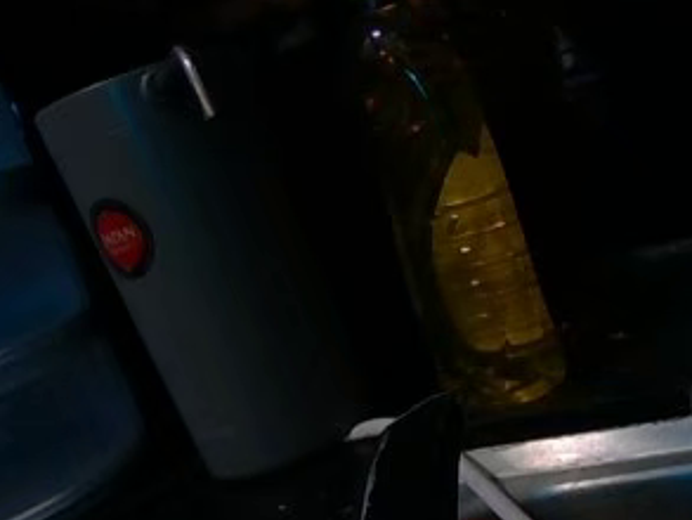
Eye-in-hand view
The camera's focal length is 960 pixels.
How far is the spot at pixel x=133, y=143 from where the picture was taken? (in cm)
Answer:
The spot at pixel x=133, y=143 lies at roughly 56.9 cm from the camera.
Give me the range from the camera to the spot at pixel x=286, y=374. (in cm)
Answer:
The spot at pixel x=286, y=374 sits 58.5 cm from the camera.
Is the spot at pixel x=199, y=143 less than 130 cm out from the lens? True or false?
Answer:
true
how far away is the spot at pixel x=402, y=105 from the camera in this shot
(in cm)
Answer:
The camera's distance to the spot at pixel x=402, y=105 comes out to 55.1 cm.
Q: distance between the spot at pixel x=402, y=105 and the spot at pixel x=440, y=176? (in cm)
Answer:
Measured in 3D, the distance from the spot at pixel x=402, y=105 to the spot at pixel x=440, y=176 is 4.6 cm.
